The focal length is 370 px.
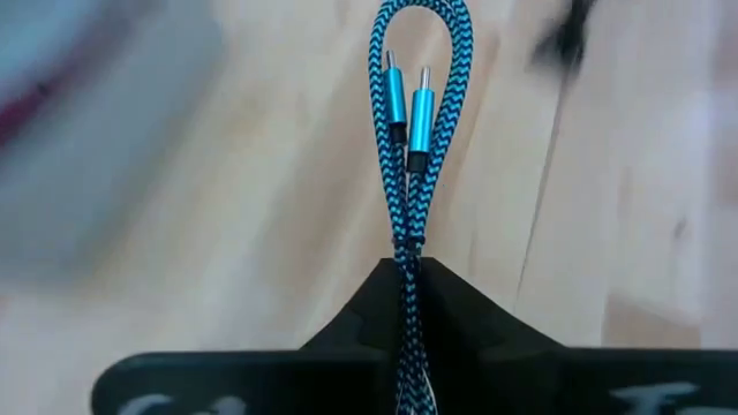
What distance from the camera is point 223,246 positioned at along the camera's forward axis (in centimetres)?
18.0

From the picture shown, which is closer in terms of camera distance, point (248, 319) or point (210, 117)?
point (248, 319)

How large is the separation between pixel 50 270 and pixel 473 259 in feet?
0.656

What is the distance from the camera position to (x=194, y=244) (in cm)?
18.0

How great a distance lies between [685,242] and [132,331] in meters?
0.278

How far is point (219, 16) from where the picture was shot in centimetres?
23.4

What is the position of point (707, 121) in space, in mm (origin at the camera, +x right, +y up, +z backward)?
(207, 55, -228)

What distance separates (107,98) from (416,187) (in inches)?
7.77

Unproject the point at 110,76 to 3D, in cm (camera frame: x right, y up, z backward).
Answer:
(-14.9, 7.7, -21.0)

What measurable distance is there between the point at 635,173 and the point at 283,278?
0.665ft

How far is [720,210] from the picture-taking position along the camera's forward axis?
0.205 metres

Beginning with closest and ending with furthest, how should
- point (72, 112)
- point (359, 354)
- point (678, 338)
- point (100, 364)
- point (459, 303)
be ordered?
point (359, 354) → point (459, 303) → point (100, 364) → point (678, 338) → point (72, 112)

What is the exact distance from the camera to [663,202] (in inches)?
8.07

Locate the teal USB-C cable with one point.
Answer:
[406, 127]

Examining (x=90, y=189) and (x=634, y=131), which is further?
(x=634, y=131)

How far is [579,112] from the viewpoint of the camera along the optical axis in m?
0.224

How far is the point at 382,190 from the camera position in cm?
19.7

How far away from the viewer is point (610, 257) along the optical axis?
191 mm
